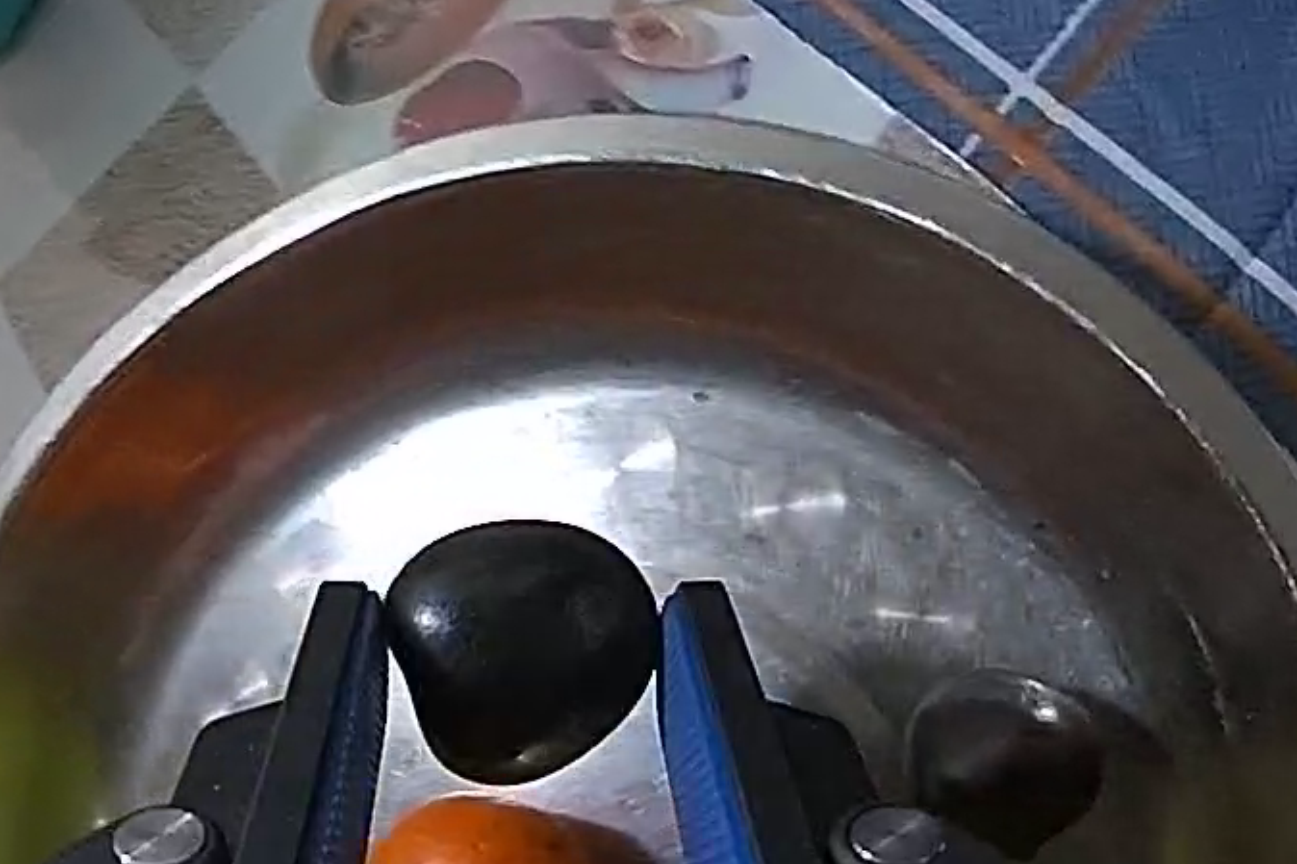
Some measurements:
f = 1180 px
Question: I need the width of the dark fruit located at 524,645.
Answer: A grasp on the dark fruit located at 524,645 requires a jaw opening of about 2.7 cm.

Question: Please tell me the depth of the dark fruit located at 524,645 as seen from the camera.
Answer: Looking through the camera, the dark fruit located at 524,645 is about 11.4 cm away.

